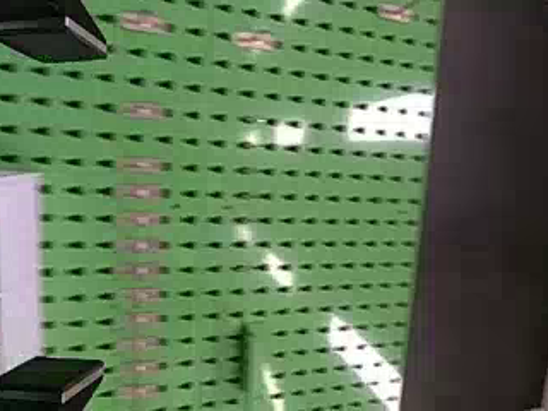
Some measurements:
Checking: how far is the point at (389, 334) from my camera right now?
The depth is 87.2 centimetres.

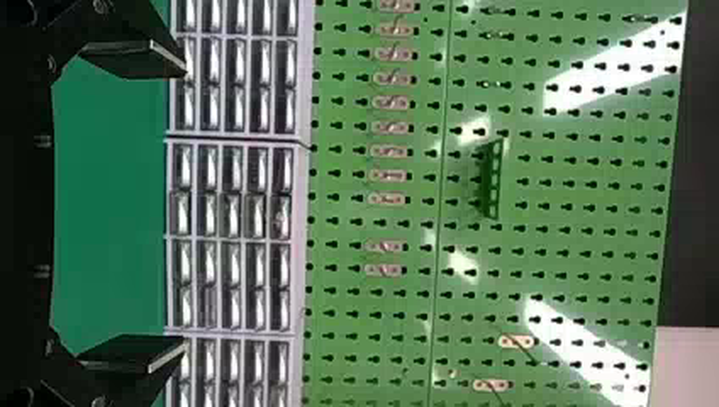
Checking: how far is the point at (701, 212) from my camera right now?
The depth is 85.4 centimetres.

